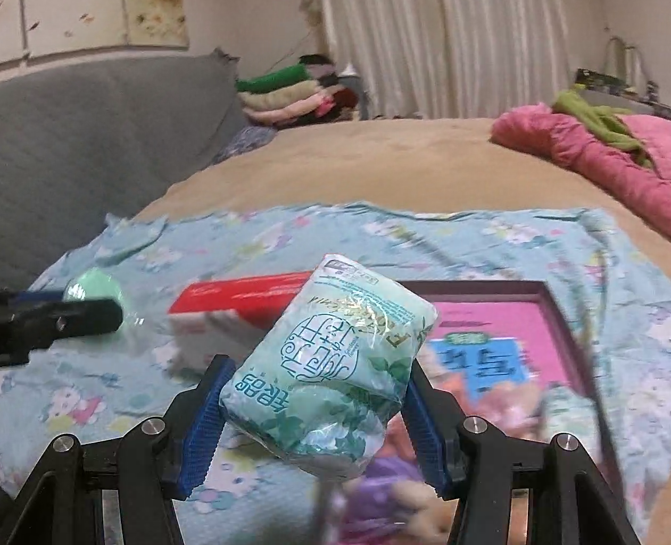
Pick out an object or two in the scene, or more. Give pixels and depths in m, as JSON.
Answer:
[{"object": "pale green tissue pack", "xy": [329, 369], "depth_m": 0.093}, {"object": "pink tray", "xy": [510, 316], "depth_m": 0.338}, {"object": "sponge", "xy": [92, 287], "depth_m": 0.140}, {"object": "grey headboard", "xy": [74, 130], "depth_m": 0.654}]

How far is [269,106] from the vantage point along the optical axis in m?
1.765

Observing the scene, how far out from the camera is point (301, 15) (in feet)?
7.091

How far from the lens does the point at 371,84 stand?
243.4 cm

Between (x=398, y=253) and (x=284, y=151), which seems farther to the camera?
(x=284, y=151)

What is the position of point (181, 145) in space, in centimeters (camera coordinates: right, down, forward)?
(-61.9, -52.0, 115.9)

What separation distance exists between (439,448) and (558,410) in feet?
0.627

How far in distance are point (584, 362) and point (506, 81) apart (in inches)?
116.53

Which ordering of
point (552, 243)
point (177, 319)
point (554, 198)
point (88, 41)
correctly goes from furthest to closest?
1. point (88, 41)
2. point (554, 198)
3. point (552, 243)
4. point (177, 319)

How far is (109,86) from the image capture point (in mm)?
784

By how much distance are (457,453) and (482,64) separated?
3.068 meters

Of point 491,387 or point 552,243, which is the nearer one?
point 491,387

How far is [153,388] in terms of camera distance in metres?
0.312

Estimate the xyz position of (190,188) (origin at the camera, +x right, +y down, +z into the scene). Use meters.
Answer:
(-0.464, -0.272, 0.960)

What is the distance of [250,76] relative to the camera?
2.424m

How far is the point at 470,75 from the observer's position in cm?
227.4

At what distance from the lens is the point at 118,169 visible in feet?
2.755

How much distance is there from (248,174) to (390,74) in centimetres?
206.9
